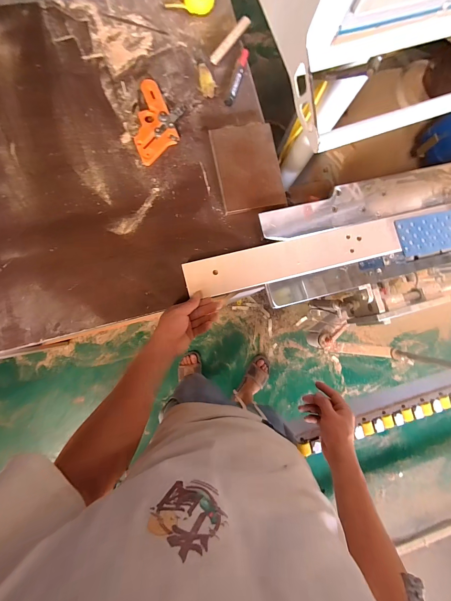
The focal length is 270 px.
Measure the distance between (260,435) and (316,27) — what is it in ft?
1.684

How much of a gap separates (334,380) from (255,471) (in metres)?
1.299

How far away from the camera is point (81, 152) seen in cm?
58.4

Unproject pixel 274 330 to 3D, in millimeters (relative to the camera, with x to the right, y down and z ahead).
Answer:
(266, 163, 1465)

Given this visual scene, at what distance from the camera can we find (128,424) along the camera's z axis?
440 millimetres

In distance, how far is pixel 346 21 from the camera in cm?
30.7

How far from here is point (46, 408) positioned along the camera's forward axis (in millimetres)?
1295

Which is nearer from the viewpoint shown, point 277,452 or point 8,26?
point 277,452

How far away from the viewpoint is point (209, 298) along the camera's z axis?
560 mm

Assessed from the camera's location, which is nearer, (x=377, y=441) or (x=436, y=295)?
(x=436, y=295)

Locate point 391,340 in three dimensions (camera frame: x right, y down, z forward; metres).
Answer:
(0.931, 0.224, 1.526)

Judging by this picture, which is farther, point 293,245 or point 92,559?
point 293,245

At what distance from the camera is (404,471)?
1.499 metres

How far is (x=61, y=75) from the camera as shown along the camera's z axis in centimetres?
58.8

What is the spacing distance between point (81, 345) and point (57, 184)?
3.163 feet

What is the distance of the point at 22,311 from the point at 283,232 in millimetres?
554

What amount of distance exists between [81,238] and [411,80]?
1.302m

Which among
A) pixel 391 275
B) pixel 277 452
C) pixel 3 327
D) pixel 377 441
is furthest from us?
pixel 377 441

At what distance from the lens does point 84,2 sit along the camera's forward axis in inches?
24.03

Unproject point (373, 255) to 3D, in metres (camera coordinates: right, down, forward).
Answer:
(0.333, -0.100, 0.610)

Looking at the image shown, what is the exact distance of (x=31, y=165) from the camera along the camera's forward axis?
565 millimetres

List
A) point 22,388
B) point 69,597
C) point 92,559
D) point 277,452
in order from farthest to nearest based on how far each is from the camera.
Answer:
1. point 22,388
2. point 277,452
3. point 92,559
4. point 69,597

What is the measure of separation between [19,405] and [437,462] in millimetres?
2222
